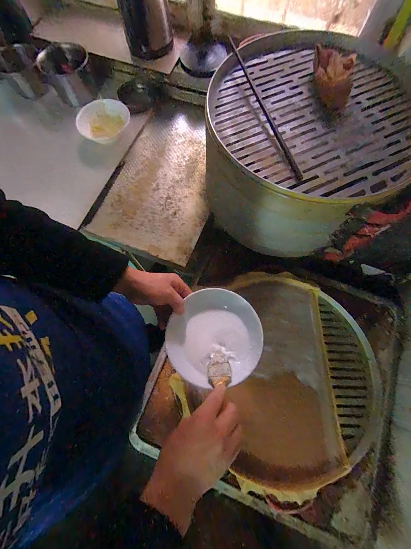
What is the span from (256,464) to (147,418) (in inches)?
11.02

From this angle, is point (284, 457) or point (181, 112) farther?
point (181, 112)

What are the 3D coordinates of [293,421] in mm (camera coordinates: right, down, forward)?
(201, 336, 527)

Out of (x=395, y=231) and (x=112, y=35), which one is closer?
(x=395, y=231)

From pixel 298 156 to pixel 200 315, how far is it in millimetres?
376

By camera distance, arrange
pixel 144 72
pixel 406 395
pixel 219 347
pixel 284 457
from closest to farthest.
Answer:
pixel 219 347 → pixel 284 457 → pixel 406 395 → pixel 144 72

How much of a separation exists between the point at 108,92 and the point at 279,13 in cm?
61.9

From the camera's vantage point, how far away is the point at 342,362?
58.7 cm

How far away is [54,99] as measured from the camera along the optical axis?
0.866 m

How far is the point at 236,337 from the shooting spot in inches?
17.93

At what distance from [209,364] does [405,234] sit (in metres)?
0.535

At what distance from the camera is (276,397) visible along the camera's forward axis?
0.543m

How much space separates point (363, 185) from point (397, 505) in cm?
67.6

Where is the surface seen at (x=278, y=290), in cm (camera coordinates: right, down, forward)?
(20.0, 4.4, 63.5)

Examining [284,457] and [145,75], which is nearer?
[284,457]

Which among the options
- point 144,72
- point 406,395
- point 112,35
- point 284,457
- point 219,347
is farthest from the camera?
point 112,35

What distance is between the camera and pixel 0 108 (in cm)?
89.2

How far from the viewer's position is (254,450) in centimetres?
51.2

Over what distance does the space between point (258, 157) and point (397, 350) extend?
652 mm

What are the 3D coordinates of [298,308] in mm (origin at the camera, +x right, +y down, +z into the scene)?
(255, 92, 630)

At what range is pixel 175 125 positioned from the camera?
80.4 centimetres

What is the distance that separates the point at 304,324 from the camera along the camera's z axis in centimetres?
61.9

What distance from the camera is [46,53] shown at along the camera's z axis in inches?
29.83
